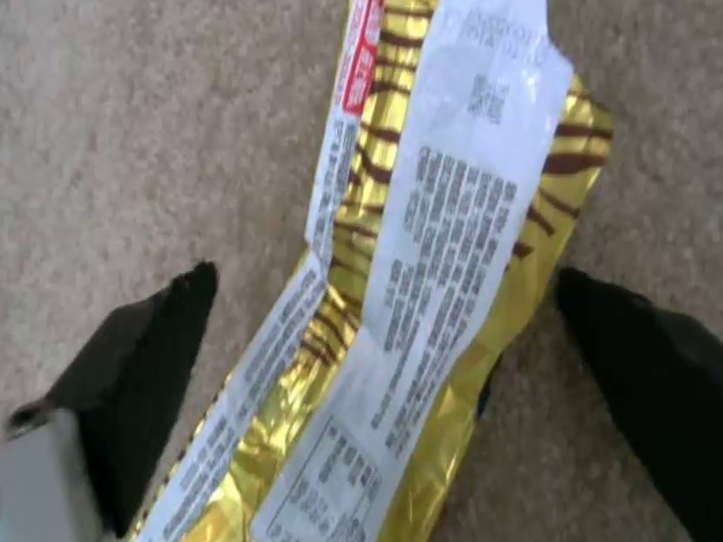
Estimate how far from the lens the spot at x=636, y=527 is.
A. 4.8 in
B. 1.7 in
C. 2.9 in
A
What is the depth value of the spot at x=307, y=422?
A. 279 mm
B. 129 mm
B
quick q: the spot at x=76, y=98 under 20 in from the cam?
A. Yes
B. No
A
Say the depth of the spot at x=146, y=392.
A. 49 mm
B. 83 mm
B
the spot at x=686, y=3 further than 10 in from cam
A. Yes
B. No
B
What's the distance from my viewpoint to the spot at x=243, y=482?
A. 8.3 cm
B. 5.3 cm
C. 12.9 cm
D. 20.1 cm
C
